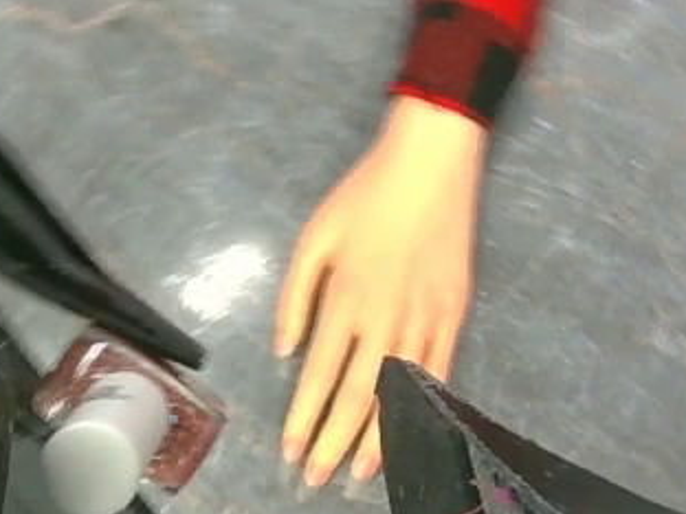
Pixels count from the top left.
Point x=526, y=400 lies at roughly 0.44 metres from the camera.
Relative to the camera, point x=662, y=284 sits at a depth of 0.45 metres.
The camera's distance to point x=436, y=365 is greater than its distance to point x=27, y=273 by 0.27 metres.
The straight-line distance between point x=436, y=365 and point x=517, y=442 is 0.32 metres.
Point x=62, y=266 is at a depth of 0.16 metres.
